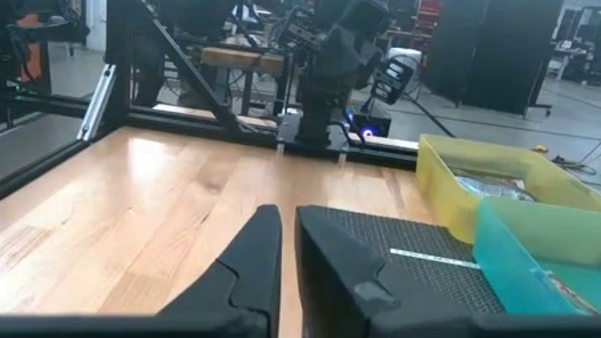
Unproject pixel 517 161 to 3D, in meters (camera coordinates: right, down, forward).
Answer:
(0.358, -0.013, 0.755)

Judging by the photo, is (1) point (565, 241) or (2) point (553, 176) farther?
(2) point (553, 176)

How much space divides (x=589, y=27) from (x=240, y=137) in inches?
216.31

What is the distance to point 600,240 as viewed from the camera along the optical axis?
522 mm

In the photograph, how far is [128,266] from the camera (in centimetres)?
38.7

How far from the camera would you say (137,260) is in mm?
398

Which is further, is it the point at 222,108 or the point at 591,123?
the point at 591,123

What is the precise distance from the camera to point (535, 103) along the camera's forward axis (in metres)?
5.192

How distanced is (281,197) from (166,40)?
0.361m

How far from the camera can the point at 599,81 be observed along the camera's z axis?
511.7 centimetres

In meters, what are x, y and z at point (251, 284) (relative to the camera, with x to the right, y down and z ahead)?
(-0.008, 0.017, 0.065)

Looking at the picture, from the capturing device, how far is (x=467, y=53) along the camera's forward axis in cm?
487.9

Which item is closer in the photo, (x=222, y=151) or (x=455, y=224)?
(x=455, y=224)

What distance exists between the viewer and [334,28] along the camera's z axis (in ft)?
1.862

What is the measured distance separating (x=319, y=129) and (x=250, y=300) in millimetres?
703

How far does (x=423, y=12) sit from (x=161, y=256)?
197.51 inches

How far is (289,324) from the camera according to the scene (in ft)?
1.169

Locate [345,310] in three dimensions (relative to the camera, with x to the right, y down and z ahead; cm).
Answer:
(0.7, 2.4, 7.4)

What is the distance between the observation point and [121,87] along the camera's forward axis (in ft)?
2.465

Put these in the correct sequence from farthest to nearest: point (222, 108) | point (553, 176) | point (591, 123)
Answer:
point (591, 123) → point (222, 108) → point (553, 176)

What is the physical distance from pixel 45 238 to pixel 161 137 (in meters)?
0.355

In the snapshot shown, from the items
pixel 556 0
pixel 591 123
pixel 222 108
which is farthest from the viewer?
pixel 591 123

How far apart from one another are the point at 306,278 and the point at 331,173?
1.989ft
